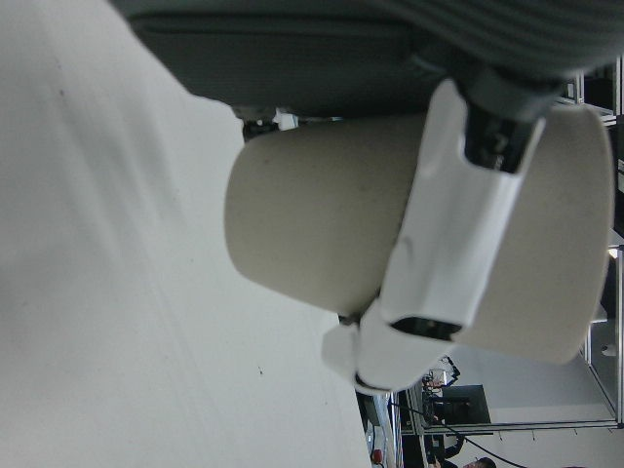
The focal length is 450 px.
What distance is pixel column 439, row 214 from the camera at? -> approximately 103 millimetres
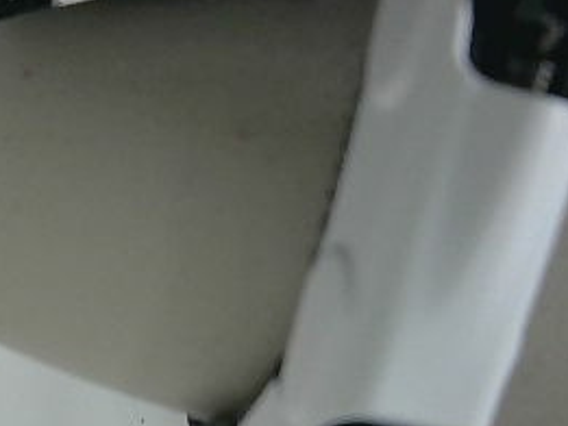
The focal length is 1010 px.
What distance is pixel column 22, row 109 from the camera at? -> approximately 143 millimetres
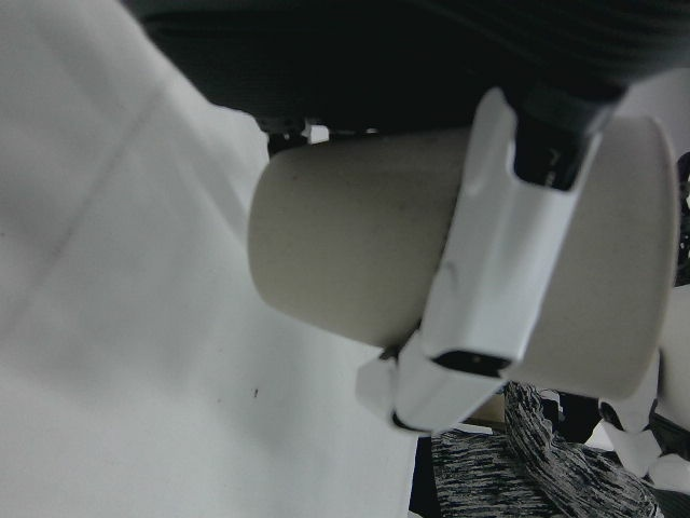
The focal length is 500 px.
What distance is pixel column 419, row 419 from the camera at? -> approximately 141 millimetres
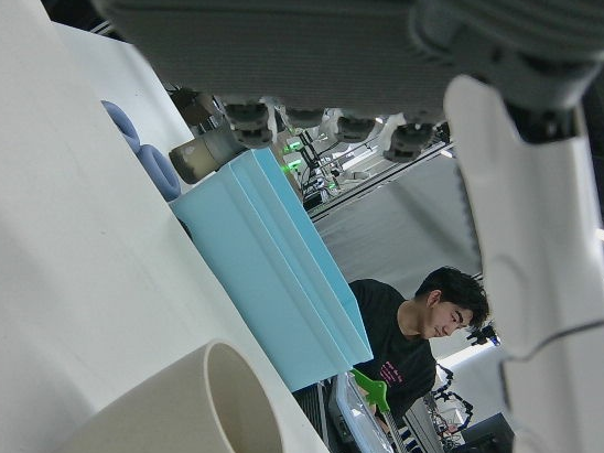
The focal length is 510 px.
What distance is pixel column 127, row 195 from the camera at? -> approximately 523 millimetres
